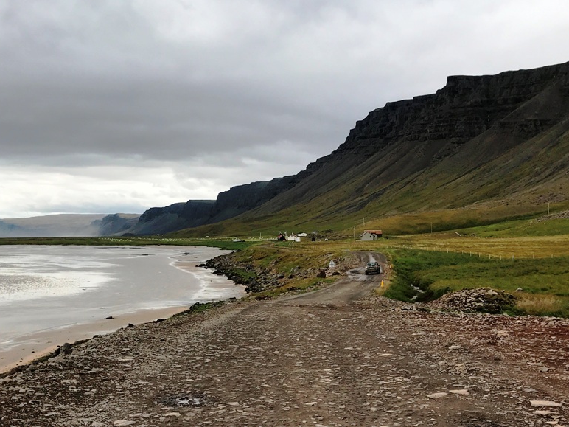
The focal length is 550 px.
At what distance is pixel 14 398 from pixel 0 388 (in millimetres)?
1708

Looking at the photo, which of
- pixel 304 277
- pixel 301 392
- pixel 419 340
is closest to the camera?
pixel 301 392

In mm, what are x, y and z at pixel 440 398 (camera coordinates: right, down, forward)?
(4342, 5153, 15138)

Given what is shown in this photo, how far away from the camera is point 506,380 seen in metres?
16.8

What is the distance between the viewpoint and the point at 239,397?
52.7ft

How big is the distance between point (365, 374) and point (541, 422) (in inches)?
253

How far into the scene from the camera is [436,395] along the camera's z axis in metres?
15.4

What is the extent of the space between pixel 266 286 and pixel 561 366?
50.5m

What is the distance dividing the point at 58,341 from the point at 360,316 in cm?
1896

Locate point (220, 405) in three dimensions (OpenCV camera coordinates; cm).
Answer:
(-174, 531, 1529)

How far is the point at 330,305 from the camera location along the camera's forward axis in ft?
126

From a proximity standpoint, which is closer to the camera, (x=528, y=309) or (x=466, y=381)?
(x=466, y=381)

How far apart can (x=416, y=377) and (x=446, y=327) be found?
10467mm

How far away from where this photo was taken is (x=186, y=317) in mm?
36727

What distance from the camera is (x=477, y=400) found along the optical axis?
14.9m

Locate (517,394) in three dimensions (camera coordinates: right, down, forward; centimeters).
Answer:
(656, 512, 1524)

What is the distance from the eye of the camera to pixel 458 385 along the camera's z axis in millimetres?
16495

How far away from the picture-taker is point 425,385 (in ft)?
54.5

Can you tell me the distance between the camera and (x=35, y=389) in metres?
17.6

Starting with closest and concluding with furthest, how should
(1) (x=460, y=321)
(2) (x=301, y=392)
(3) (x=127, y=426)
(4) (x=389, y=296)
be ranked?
(3) (x=127, y=426) → (2) (x=301, y=392) → (1) (x=460, y=321) → (4) (x=389, y=296)

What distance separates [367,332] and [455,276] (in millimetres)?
25883

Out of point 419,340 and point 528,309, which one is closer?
point 419,340
